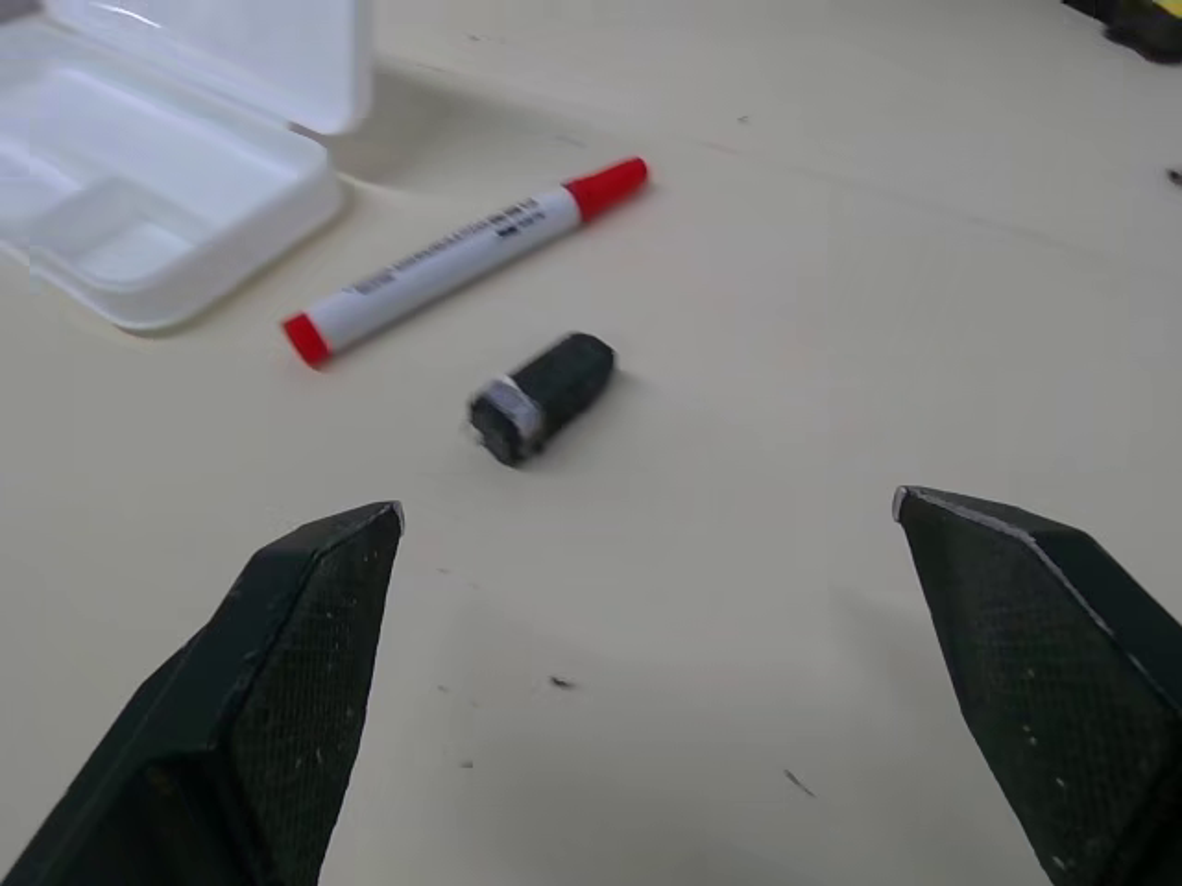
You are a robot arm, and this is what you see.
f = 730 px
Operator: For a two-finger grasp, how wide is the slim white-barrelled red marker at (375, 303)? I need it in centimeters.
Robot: About 1.5 centimeters, judging by the image.
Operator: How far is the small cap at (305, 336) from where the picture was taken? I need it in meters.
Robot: The camera is 0.196 meters from the small cap at (305, 336).
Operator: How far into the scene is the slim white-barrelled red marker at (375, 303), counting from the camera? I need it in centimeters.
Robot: About 20.4 centimeters.
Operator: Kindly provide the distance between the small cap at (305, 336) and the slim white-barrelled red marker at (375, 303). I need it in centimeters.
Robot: Somewhere around 2.1 centimeters.
